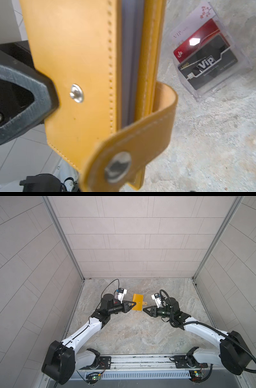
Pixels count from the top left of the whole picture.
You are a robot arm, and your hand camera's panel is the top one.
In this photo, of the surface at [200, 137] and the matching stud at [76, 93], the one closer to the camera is the matching stud at [76, 93].
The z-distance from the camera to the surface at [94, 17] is 7.5 cm.
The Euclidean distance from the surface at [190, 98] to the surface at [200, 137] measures 7.7 cm.
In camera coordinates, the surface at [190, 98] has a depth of 35.3 cm.
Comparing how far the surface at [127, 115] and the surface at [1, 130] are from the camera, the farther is the surface at [1, 130].
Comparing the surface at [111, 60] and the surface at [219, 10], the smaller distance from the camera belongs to the surface at [111, 60].
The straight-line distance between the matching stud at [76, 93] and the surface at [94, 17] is 3.8 cm.
